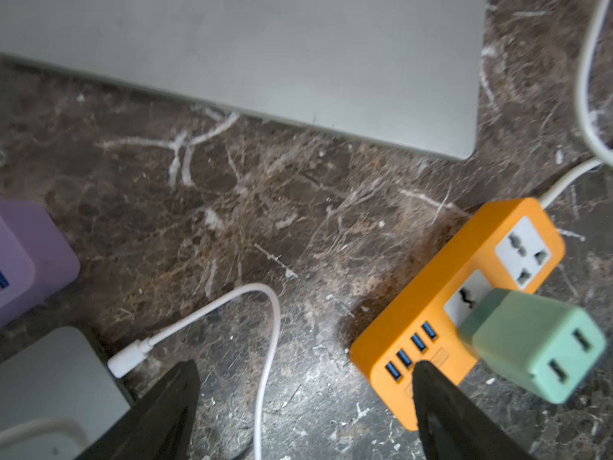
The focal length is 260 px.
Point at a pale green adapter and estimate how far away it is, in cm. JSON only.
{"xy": [539, 340], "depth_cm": 12.0}
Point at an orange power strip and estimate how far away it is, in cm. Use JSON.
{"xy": [506, 251], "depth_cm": 16.6}
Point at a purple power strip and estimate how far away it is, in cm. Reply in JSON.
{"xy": [8, 261], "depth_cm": 11.6}
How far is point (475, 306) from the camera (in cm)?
16.2
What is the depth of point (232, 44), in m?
0.155
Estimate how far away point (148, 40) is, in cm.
14.6
